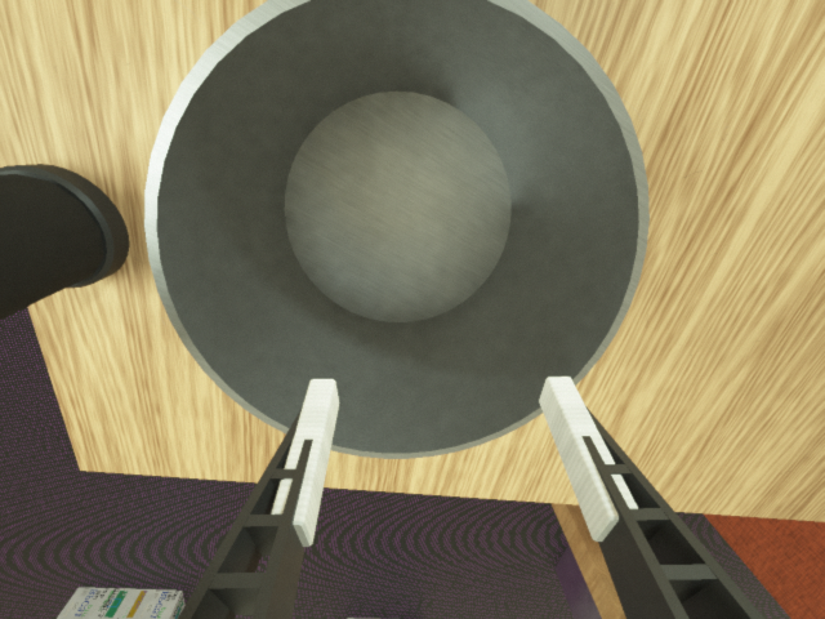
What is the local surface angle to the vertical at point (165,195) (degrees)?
0 degrees
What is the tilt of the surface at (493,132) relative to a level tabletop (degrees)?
78 degrees
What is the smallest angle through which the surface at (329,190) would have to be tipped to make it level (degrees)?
0 degrees
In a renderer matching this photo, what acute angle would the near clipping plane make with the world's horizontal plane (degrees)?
26 degrees
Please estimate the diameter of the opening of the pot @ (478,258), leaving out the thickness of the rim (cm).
20.4 cm
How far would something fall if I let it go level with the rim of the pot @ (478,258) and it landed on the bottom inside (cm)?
13.6 cm
